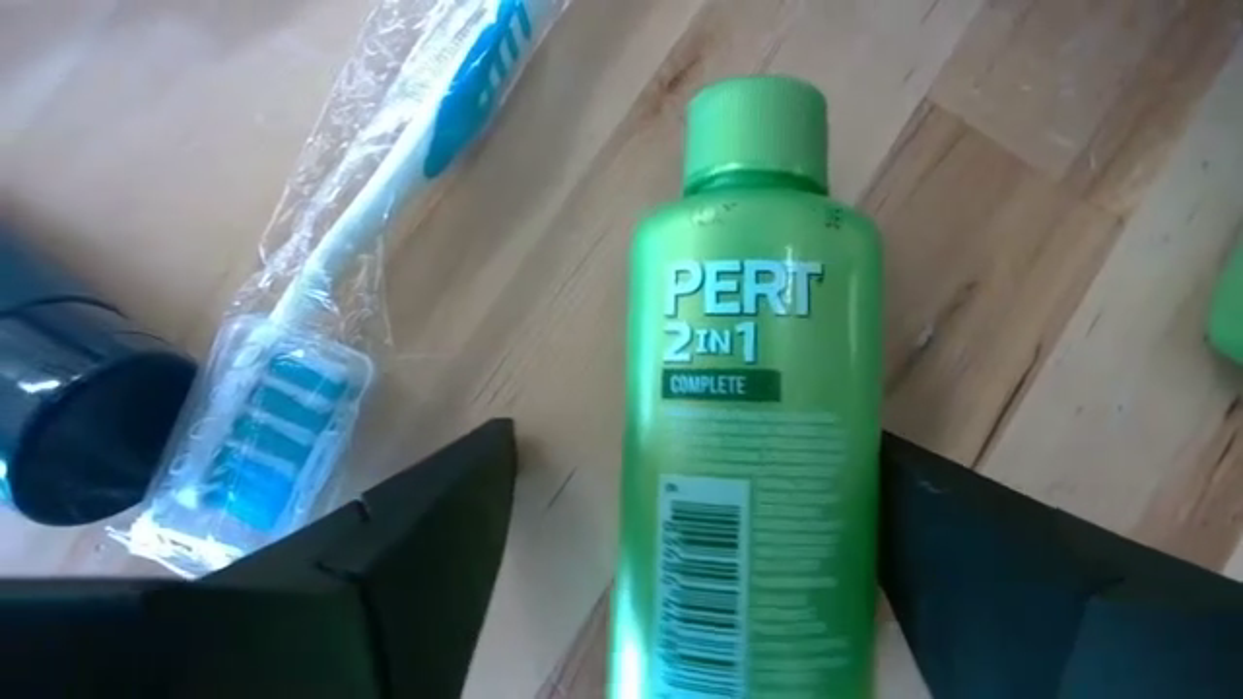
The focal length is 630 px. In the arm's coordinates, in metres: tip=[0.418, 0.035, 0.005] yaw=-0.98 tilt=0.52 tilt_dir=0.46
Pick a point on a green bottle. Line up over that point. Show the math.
Green bottle: pixel (744, 593)
Going straight down, the gripper lands at: (683, 464)
Gap right in the image ~ 0.003 m
Gap up in the image ~ -0.017 m
Image right, in the arm's axes = (cos(yaw), sin(yaw)) = (cos(-0.98), sin(-0.98)) = (0.557, -0.830)
Image up, in the arm's axes = (-sin(yaw), cos(yaw)) = (0.830, 0.557)
Move = gap right * image right + gap up * image up = 0.003 * (0.557, -0.830) + (-0.017) * (0.830, 0.557) = (-0.012, -0.012) m
Goal = tip + move = (0.418, 0.035) + (-0.012, -0.012) = (0.406, 0.023) m
Length of the move = sqrt((-0.012)**2 + (-0.012)**2) = 0.017 m
Lined up before moving (within 0.02 m)? 0.017 < 0.02, so yes
